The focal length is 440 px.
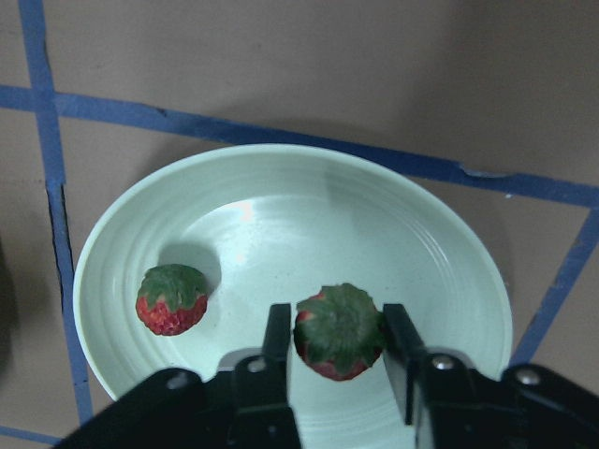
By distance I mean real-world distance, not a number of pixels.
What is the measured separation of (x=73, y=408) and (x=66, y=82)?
207 millimetres

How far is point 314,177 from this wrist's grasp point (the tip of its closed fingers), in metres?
0.058

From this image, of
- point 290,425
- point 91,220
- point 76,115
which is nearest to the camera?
point 290,425

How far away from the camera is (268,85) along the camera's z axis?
169mm

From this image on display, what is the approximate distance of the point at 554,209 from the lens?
0.601 ft

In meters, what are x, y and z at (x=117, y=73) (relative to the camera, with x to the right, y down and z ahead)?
(-0.075, -0.059, 0.173)

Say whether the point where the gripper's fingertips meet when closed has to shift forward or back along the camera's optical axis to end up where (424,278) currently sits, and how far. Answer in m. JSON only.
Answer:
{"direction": "forward", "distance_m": 0.037}

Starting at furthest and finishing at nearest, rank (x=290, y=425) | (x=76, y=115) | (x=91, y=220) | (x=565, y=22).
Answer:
(x=91, y=220) → (x=76, y=115) → (x=565, y=22) → (x=290, y=425)

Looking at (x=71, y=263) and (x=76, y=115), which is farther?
(x=71, y=263)

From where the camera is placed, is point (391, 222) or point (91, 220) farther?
point (91, 220)

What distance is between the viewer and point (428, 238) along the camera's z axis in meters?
0.179

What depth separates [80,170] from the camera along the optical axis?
195mm

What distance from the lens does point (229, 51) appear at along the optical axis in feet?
0.541

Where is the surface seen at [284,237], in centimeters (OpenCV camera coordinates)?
(-1.0, 0.6, 19.4)

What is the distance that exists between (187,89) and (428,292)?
0.444ft

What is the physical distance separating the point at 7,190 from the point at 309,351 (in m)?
0.164

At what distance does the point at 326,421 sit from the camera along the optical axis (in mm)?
247

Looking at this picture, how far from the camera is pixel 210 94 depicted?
173mm

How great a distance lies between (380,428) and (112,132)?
201 millimetres

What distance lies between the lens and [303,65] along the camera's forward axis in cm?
16.4

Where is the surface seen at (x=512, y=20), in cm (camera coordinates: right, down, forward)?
(7.1, -7.1, 15.2)

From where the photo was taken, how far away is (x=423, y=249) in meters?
0.185

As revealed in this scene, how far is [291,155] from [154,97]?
64 mm

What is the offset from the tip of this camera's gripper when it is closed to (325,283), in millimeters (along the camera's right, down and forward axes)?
(-3, -10, 46)

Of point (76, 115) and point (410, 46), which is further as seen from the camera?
point (76, 115)

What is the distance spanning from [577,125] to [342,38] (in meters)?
0.096

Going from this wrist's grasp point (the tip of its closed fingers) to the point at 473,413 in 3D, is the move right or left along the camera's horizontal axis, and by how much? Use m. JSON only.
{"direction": "right", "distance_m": 0.021}
